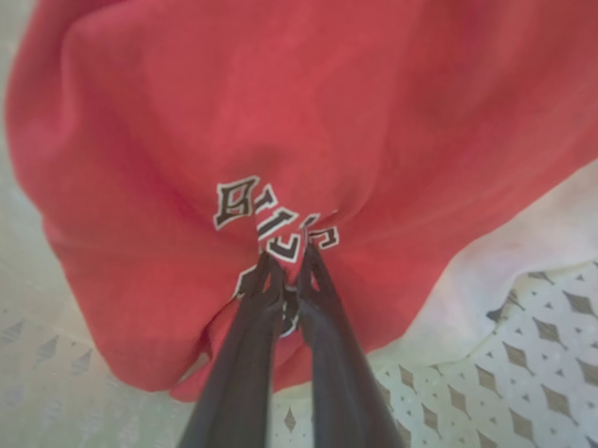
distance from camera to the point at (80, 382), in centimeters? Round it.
That's 12 cm.
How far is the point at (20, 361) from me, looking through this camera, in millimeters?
Roughly 110 mm from the viewpoint.
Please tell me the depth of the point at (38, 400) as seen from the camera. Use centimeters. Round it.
Estimated at 11 cm.
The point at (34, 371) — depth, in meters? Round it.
0.11 m.
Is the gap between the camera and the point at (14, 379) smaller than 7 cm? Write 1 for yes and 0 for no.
0
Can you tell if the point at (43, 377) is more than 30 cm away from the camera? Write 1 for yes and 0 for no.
0
